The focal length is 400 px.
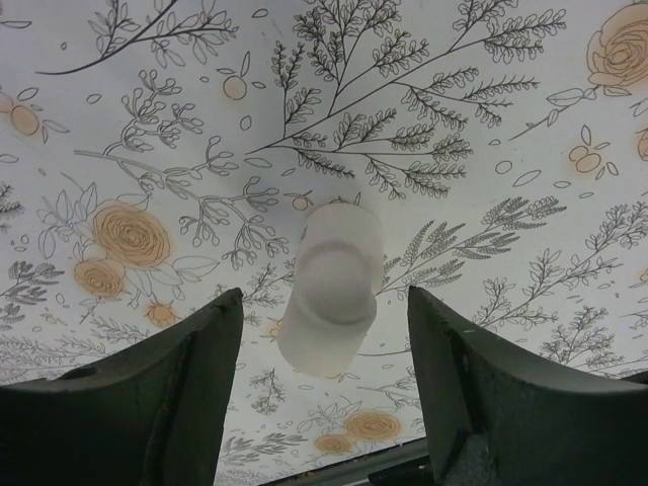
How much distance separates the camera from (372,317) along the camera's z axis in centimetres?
14.8

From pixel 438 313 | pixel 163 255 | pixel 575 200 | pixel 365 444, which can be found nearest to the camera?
pixel 438 313

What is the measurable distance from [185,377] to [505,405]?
0.219 ft

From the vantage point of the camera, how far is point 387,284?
20.1cm

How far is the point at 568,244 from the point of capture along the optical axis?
0.585 feet

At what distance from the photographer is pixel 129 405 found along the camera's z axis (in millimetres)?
64

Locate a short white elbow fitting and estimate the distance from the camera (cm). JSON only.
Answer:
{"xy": [329, 289], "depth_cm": 14.6}

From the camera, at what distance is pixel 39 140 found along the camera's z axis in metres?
0.170

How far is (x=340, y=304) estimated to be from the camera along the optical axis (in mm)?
145

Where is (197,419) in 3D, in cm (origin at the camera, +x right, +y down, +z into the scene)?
(-3.3, 4.4, 9.8)

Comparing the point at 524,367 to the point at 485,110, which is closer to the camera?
the point at 524,367

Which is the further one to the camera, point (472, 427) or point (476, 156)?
point (476, 156)

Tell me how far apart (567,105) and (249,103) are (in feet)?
0.389

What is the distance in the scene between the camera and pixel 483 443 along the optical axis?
0.249ft

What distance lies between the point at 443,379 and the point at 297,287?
2.73 inches

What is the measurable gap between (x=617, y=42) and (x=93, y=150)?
8.03 inches

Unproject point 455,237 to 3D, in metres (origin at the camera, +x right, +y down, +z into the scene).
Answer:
(0.057, -0.003, 0.181)

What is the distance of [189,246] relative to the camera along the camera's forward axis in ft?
0.649
